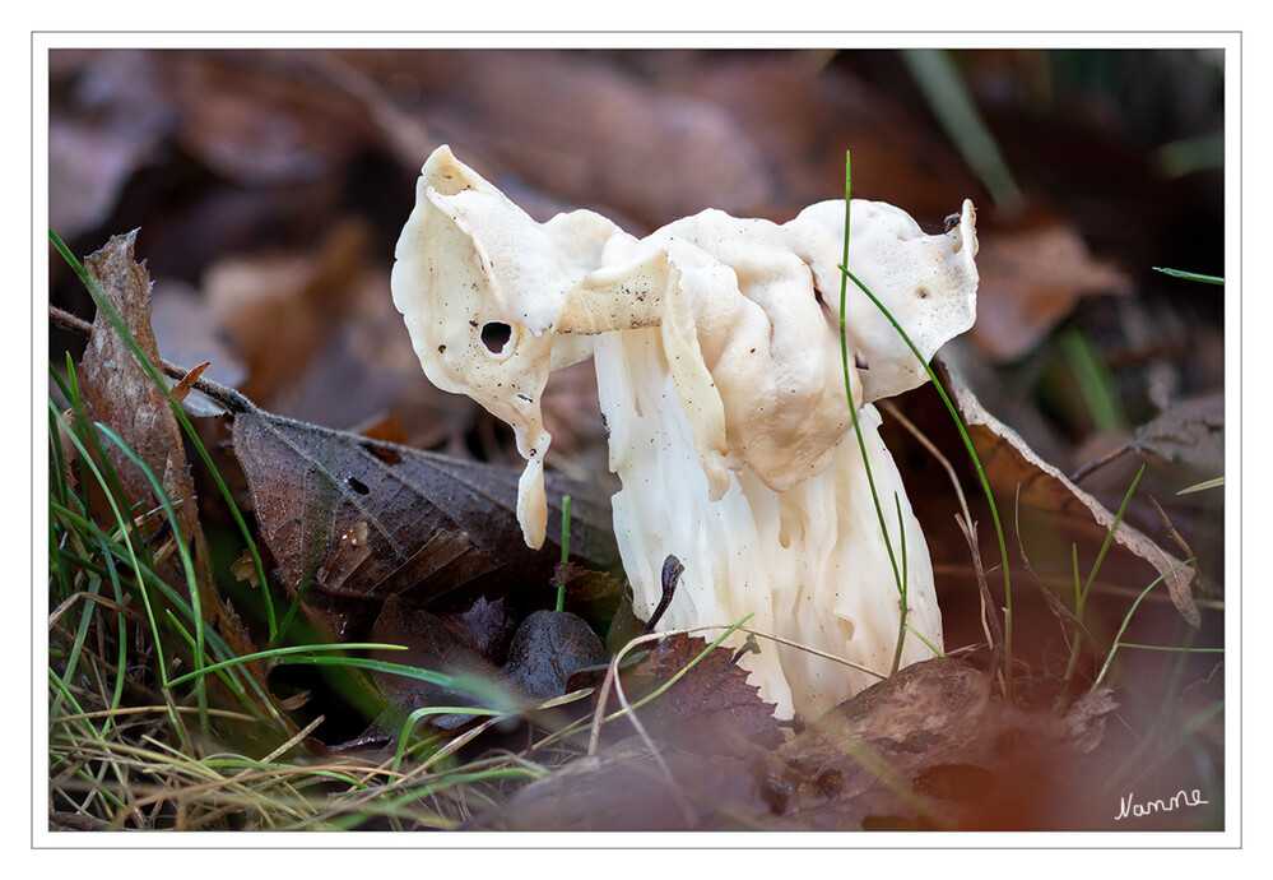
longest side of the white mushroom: 7.8 centimeters
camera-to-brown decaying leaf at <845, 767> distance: 18.2 centimeters
